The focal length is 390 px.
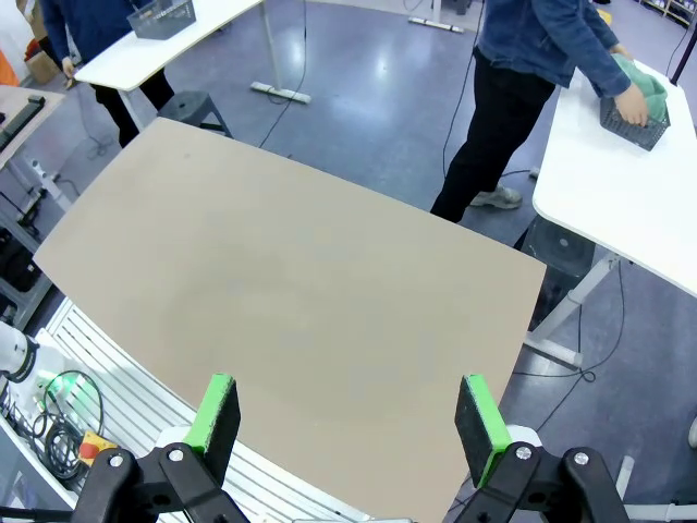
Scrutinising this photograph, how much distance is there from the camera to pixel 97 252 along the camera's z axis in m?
0.859

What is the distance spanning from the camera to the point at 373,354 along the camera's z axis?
2.322 feet

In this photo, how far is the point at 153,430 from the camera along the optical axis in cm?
77.9

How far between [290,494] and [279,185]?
0.691 m

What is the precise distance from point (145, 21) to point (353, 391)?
1752mm

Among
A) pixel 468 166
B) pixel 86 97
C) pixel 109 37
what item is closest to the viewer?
pixel 468 166

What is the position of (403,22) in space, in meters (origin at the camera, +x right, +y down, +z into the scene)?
(0.475, -2.208, 3.026)

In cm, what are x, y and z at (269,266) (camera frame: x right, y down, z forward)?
(-16.8, -0.8, 81.1)

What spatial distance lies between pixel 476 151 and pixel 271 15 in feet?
10.081

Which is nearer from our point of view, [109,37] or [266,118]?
[109,37]

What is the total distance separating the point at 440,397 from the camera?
66.3cm

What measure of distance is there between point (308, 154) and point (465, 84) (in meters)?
1.267

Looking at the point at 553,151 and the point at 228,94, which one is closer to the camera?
the point at 553,151

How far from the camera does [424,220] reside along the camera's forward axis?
84.7 centimetres

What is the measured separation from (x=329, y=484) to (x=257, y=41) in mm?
3429

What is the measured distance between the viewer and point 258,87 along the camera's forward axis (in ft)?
8.265

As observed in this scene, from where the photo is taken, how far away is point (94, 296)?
79.6cm

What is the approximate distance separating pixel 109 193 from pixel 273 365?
2.328ft

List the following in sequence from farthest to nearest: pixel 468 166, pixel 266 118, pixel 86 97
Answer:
pixel 86 97
pixel 266 118
pixel 468 166

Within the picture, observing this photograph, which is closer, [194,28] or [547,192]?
[547,192]

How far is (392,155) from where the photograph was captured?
217.1 centimetres

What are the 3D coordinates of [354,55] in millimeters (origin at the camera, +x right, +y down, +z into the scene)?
(33, -1655, 2739)

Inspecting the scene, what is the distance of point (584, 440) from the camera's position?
1.341m
